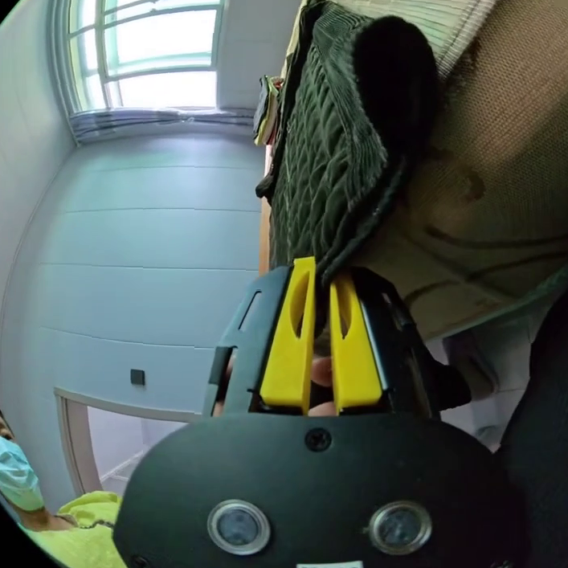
depth order pixel 205,169 vs pixel 194,245 - farther ... Pixel 205,169.
pixel 177,181 vs pixel 181,322 nearer ... Pixel 181,322.
farther from lens, pixel 175,329 or pixel 297,386 ... Pixel 175,329.
